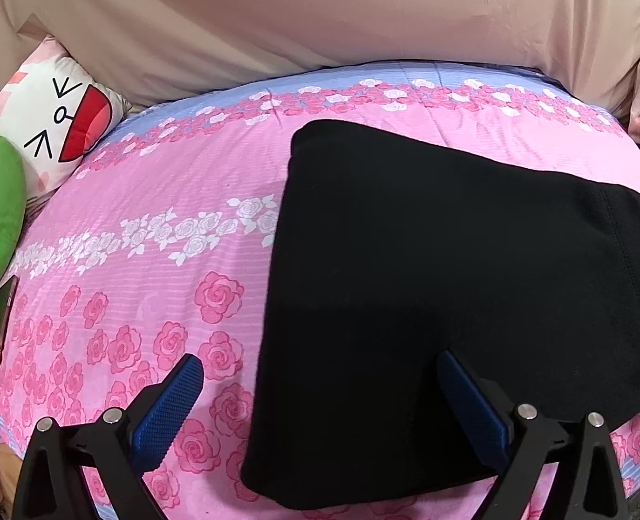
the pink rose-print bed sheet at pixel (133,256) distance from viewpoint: 23.4 centimetres
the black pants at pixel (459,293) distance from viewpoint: 12.8 centimetres
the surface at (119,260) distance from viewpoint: 23.4 centimetres
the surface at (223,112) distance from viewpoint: 42.0 centimetres
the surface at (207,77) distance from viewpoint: 46.3 centimetres
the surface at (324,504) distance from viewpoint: 9.0 centimetres
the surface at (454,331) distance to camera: 11.9 centimetres
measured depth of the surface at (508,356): 10.8 centimetres
